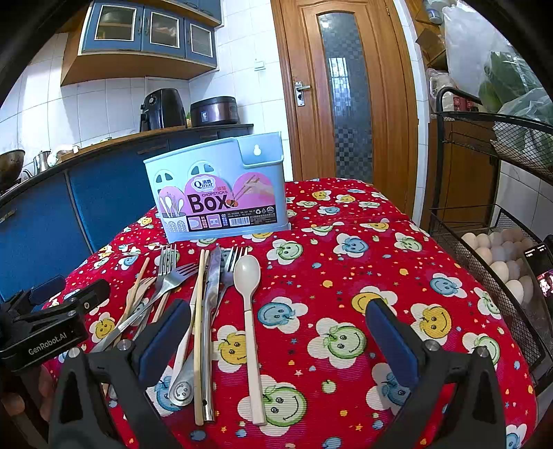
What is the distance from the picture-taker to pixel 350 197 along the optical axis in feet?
1.281

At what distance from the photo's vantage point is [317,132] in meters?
1.254

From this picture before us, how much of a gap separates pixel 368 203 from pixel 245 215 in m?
0.222

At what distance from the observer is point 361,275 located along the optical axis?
182 mm

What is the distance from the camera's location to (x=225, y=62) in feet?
3.740

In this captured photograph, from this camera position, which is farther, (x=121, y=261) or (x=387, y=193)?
(x=387, y=193)

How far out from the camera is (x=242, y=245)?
254mm

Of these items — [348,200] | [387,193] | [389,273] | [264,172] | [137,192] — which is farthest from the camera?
[387,193]

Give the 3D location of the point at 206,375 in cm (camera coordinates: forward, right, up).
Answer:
(11.1, -4.6, -8.7)

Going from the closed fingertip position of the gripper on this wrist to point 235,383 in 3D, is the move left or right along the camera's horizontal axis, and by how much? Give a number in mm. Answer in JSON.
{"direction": "left", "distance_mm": 28}

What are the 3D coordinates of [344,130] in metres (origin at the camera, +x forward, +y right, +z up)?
(1.193, 0.437, 0.710)

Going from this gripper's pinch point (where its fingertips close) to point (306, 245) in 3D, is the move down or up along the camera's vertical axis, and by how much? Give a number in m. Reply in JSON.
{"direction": "up", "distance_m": 0.031}

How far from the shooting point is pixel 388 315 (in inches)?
3.41

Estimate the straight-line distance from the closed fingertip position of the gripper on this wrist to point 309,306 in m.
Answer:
0.044

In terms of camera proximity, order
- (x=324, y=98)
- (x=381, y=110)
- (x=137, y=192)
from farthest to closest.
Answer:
(x=324, y=98) > (x=381, y=110) > (x=137, y=192)

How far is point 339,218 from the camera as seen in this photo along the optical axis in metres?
0.321

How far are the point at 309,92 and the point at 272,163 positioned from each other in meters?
1.263

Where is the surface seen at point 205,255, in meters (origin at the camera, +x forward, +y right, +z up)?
(0.237, -0.084, -0.017)

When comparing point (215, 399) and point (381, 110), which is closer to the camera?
point (215, 399)

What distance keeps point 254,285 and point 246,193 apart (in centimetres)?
11.8

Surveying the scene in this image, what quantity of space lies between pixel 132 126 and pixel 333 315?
1446 millimetres

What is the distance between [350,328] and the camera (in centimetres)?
13.4

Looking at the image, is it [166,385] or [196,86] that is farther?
[196,86]

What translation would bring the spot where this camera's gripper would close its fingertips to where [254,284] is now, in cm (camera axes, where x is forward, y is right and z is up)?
(5.9, -2.2, -0.4)

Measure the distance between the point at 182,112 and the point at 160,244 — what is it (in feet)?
3.348

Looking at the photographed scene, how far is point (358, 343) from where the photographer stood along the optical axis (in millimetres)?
122

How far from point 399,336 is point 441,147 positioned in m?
0.425
